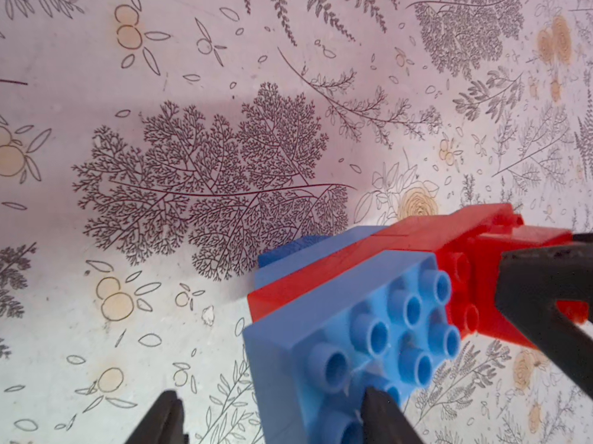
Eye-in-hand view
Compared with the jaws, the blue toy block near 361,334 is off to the right.
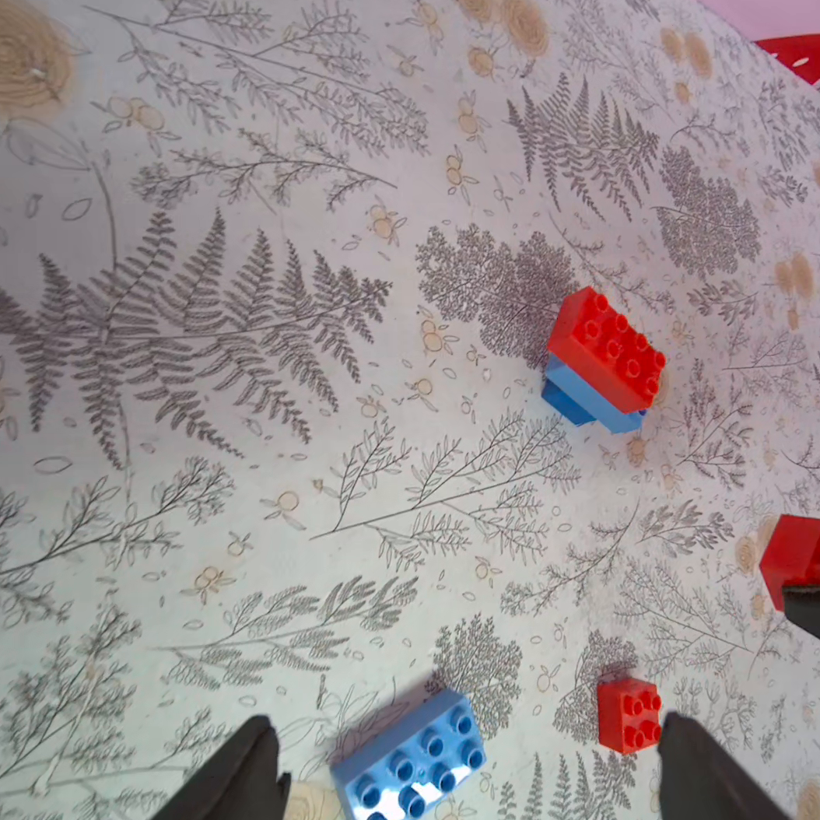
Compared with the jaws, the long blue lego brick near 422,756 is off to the left.
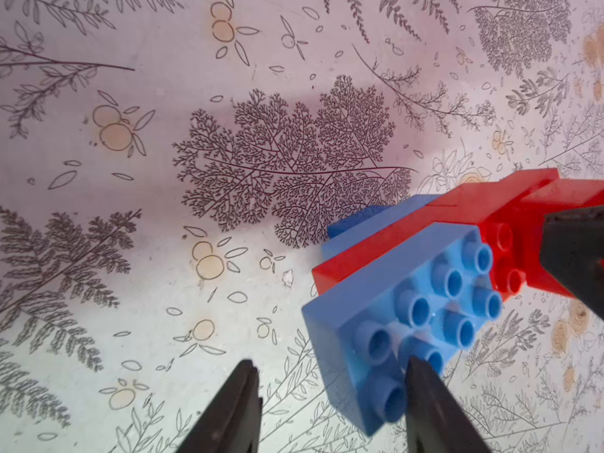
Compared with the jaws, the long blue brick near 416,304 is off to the right.
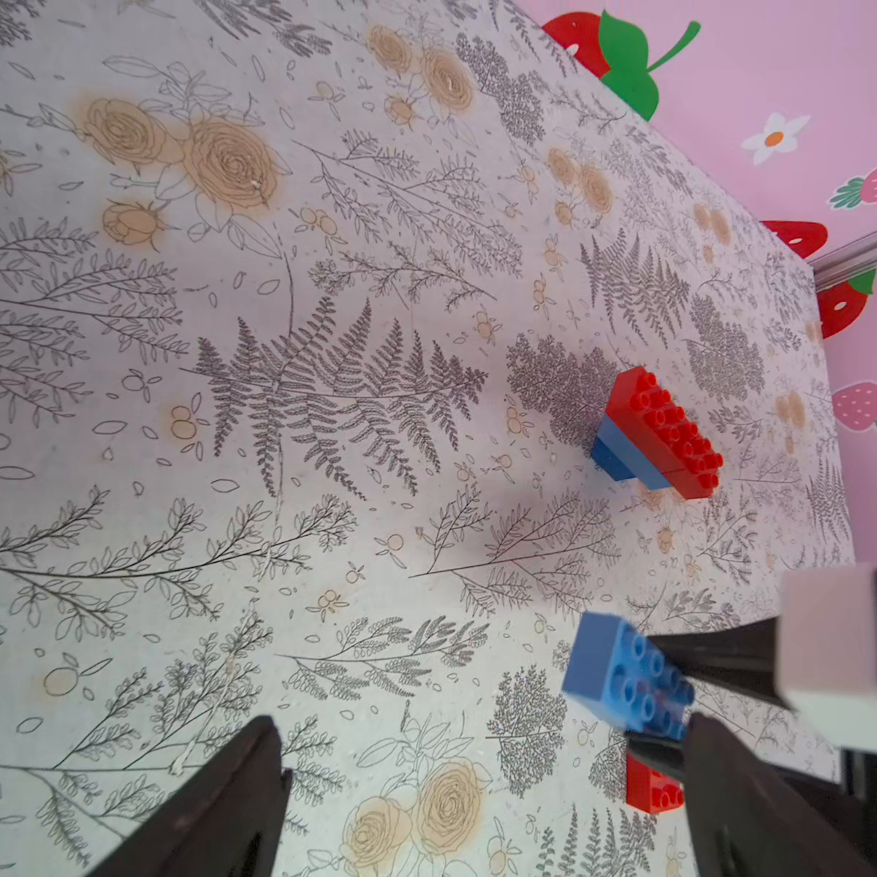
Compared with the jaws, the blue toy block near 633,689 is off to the right.
